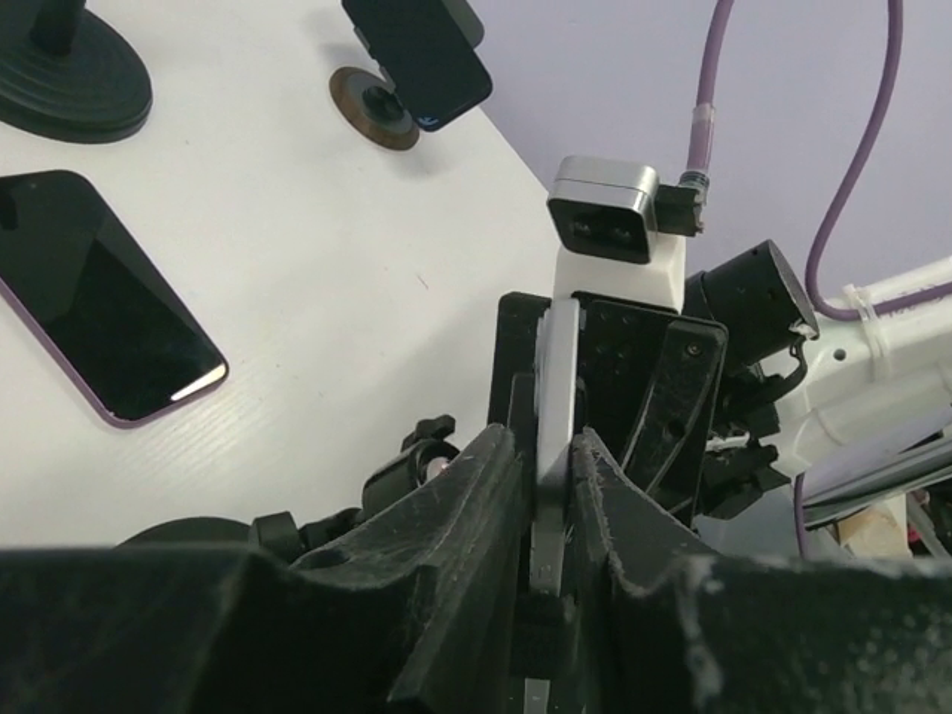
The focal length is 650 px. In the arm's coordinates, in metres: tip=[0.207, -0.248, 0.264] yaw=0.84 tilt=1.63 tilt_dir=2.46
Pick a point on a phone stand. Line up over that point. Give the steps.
Phone stand: pixel (29, 55)
Going straight down, the gripper lands at: (166, 684)
Gap right in the image ≈ -0.207 m
Gap up in the image ≈ 0.288 m
Image right, in the arm's axes = (cos(yaw), sin(yaw)) = (cos(0.84), sin(0.84)) = (0.667, 0.745)
Image up, in the arm's axes = (-sin(yaw), cos(yaw)) = (-0.745, 0.667)
Move = gap right × image right + gap up × image up = -0.207 × (0.667, 0.745) + 0.288 × (-0.745, 0.667) = (-0.353, 0.038) m
Target = tip + move = (0.207, -0.248) + (-0.353, 0.038) = (-0.146, -0.210) m
Length of the move = √((-0.353)² + 0.038²) = 0.355 m
Lined up already (within 0.02 m)? 0.355 ≥ 0.02, so no
